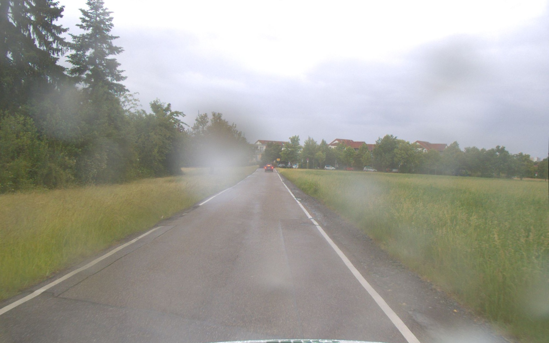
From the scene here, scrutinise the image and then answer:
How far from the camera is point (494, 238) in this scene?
674 centimetres

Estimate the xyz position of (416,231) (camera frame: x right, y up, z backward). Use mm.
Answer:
(2771, -1213, -9329)

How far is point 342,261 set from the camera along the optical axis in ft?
25.7

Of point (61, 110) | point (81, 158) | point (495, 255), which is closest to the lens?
point (495, 255)

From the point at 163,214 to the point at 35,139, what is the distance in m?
14.7

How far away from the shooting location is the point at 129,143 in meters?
37.5

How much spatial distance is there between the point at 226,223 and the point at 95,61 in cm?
2751

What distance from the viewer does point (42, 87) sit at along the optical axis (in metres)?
31.2

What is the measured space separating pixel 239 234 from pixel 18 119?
22.8 metres

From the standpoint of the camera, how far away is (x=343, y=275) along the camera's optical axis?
684cm

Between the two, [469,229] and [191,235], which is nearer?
[469,229]

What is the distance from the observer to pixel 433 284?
6433 millimetres

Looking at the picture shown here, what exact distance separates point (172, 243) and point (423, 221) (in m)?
5.08

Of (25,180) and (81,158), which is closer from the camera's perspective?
(25,180)

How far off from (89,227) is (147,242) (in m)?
1.22

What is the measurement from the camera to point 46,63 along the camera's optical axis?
30.3 metres

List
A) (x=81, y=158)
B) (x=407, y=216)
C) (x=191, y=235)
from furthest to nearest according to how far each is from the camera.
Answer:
(x=81, y=158), (x=191, y=235), (x=407, y=216)

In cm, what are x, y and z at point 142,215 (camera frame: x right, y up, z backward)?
(-385, -125, -1302)

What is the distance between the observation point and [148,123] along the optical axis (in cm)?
4786

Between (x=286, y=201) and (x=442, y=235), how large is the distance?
13508 mm

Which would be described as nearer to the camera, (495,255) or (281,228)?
(495,255)

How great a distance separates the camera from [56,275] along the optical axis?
22.6ft

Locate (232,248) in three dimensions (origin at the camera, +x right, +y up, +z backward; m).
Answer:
(-0.90, -1.47, -8.92)
